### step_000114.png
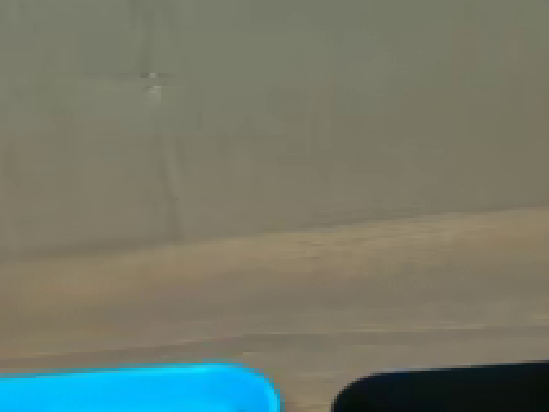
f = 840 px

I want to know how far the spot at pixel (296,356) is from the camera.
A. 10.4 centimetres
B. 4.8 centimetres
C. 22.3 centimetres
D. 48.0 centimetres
D
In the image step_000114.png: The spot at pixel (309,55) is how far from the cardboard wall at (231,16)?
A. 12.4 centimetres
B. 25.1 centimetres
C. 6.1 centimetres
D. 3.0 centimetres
C
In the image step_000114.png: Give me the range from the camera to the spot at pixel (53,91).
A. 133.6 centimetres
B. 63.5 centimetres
B
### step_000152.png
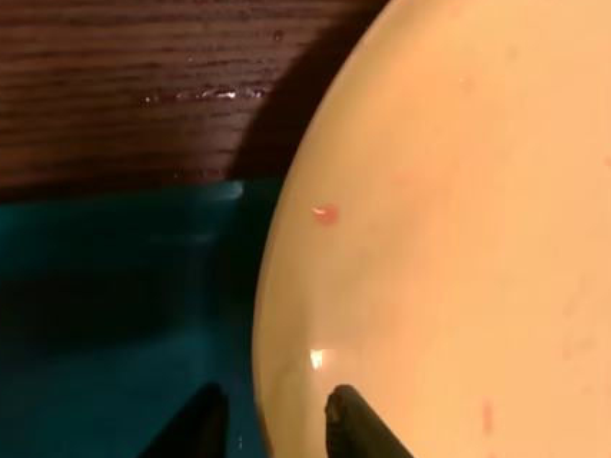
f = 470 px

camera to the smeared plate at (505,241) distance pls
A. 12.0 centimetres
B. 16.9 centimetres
A
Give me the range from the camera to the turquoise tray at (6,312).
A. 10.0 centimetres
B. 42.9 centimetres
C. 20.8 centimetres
A
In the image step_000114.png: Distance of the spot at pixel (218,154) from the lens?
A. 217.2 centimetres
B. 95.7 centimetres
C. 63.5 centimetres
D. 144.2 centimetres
C
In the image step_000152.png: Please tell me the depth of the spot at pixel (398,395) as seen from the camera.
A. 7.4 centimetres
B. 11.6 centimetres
B
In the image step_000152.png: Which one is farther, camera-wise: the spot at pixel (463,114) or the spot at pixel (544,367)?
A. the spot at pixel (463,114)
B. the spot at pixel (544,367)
B
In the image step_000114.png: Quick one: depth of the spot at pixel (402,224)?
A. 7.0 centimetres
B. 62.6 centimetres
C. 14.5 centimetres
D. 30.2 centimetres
B
